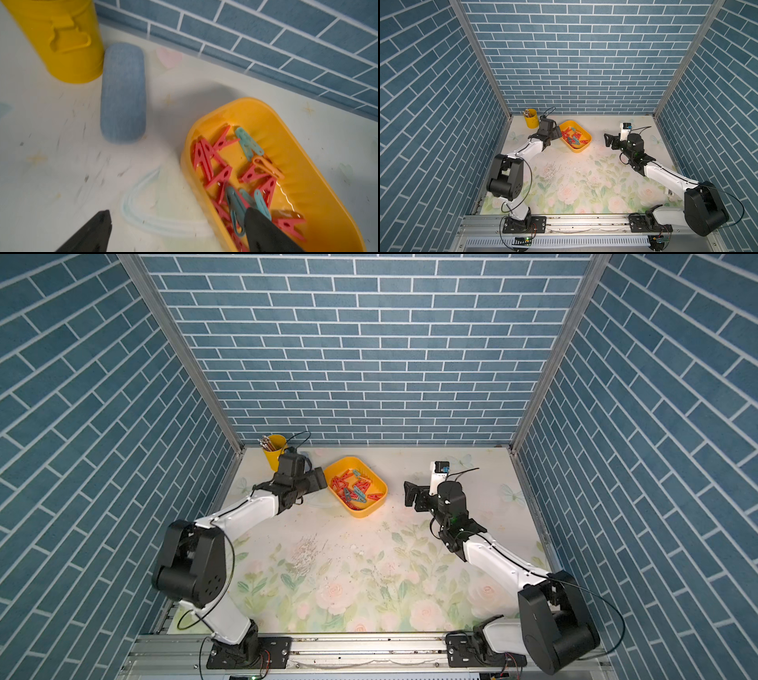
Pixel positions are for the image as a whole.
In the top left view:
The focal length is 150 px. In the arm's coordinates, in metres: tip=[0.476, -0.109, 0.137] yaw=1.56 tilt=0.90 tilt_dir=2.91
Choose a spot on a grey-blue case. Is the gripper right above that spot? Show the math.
Grey-blue case: pixel (123, 93)
Spot straight below the gripper: (152, 202)
Gap right in the image ≈ -0.052 m
Gap up in the image ≈ 0.131 m
Image right, in the arm's axes = (cos(yaw), sin(yaw)) = (cos(1.56), sin(1.56)) = (0.011, 1.000)
Image up, in the arm's axes = (-sin(yaw), cos(yaw)) = (-1.000, 0.011)
Move = gap right × image right + gap up × image up = -0.052 × (0.011, 1.000) + 0.131 × (-1.000, 0.011) = (-0.132, -0.051) m
Target = tip + move = (0.476, -0.109) + (-0.132, -0.051) = (0.344, -0.160) m
Length of the move = √((-0.132)² + (-0.051)²) = 0.142 m
Lined up (within 0.02 m)? 0.142 ≥ 0.02, so no
